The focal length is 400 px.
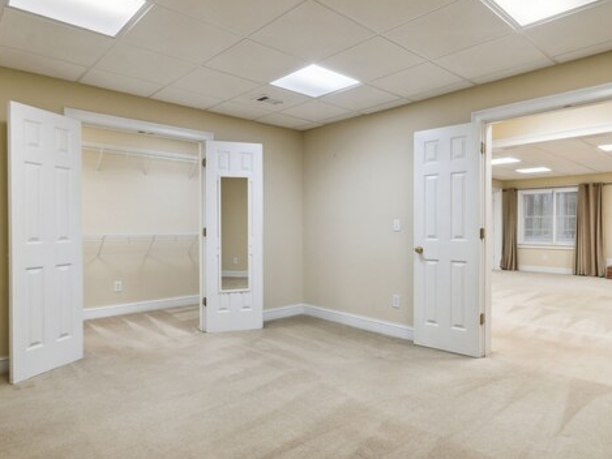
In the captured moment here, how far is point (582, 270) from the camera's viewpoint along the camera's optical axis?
9949mm

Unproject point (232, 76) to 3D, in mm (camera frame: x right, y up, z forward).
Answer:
(-649, 1359, 3526)

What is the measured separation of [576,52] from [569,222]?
9101mm

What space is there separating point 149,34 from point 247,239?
100 inches

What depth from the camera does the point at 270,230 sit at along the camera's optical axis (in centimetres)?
525

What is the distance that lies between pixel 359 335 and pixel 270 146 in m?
2.65

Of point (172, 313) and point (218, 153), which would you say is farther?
point (172, 313)

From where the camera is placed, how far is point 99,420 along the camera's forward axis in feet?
8.17

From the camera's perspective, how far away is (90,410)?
2633mm

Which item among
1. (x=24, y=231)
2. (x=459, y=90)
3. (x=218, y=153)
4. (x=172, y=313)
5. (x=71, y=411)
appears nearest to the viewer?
(x=71, y=411)

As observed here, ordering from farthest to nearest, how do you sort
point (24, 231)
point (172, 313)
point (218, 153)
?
point (172, 313), point (218, 153), point (24, 231)

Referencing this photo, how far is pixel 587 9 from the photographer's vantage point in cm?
243

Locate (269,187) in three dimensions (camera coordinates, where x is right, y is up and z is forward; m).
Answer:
(-0.49, 0.56, 5.26)

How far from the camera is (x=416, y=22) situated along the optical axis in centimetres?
260

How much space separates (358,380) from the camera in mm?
3156

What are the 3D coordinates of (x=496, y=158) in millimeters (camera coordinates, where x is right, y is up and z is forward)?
(3787, 1414, 7937)

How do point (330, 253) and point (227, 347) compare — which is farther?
point (330, 253)

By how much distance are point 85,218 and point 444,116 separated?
466 centimetres

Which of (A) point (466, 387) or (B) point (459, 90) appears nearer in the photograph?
(A) point (466, 387)

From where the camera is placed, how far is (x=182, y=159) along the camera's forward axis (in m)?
6.18

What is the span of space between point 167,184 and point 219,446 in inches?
183

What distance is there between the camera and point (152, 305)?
19.0ft

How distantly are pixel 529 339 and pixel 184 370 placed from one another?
3.57 metres
